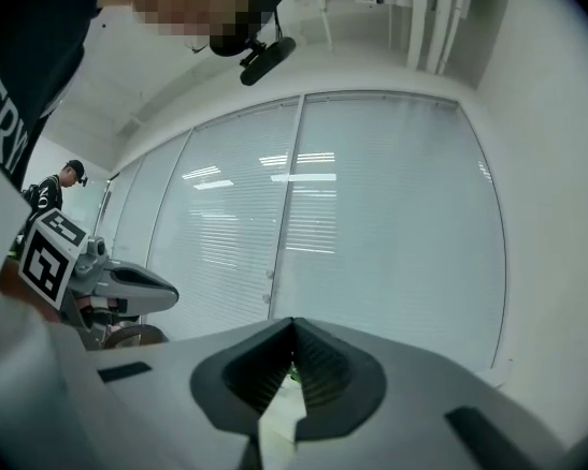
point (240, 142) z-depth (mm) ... 944
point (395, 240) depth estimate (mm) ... 587
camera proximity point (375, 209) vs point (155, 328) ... point (375, 209)
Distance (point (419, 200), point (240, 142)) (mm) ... 1062
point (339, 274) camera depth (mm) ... 624
